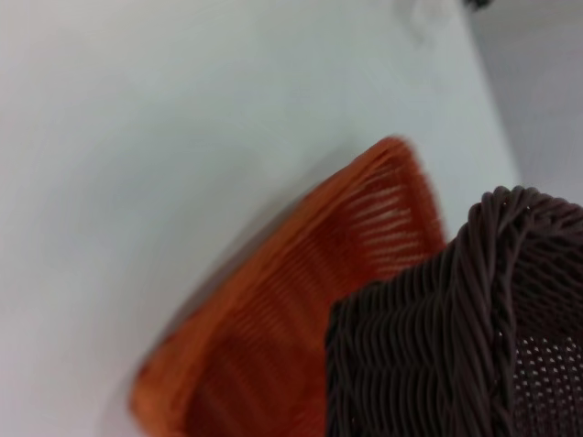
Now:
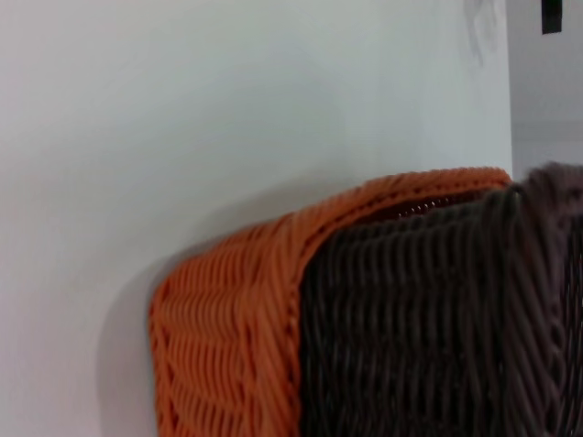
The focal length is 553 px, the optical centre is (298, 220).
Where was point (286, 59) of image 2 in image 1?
[174, 141]
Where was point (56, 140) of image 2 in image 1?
out of view
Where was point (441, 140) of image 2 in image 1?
[377, 118]
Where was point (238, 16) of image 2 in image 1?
[115, 135]
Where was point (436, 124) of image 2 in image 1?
[366, 106]
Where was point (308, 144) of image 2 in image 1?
[220, 194]
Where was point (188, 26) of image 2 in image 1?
[71, 166]
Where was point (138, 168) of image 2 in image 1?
[65, 286]
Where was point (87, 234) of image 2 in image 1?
[39, 347]
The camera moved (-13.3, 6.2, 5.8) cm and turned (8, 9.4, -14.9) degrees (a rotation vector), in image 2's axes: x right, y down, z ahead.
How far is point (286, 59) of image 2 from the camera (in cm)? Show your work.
Same point in image 1: (174, 141)
Lens distortion: small
Without the rotation = (174, 141) rotated by (-8, -9.4, 14.9) degrees = (93, 174)
Parallax in x = 93 - 286 = -193 px
Pixels from centre = 93 - 298 = -205 px
Depth = (focal length * move right - pixels from centre * move ahead) / parallax = (553 * (-13.3) - (-205) * 5.8) / (-193) = (-7354.9 - (-1189)) / (-193) = -6165.9 / (-193) = 31.9 cm
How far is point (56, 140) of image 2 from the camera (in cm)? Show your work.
Same point in image 1: out of view, so can't triangulate
Depth ~ 21.1 cm
